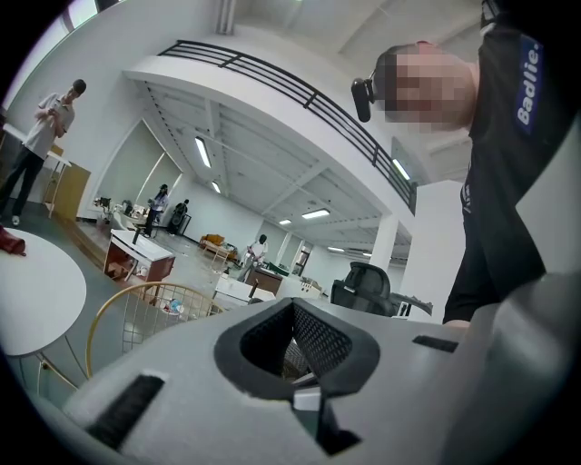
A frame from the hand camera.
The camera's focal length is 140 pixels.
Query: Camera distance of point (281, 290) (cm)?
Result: 437.6 centimeters
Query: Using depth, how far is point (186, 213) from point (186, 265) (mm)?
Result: 3095 millimeters
